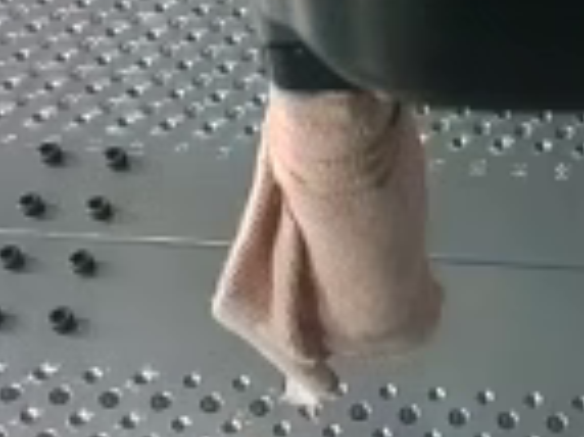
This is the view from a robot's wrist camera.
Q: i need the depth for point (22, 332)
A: 55.3 cm
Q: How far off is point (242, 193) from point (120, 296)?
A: 7.4 cm
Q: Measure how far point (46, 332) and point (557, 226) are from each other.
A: 22.6 cm
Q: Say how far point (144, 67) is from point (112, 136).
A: 4.8 cm
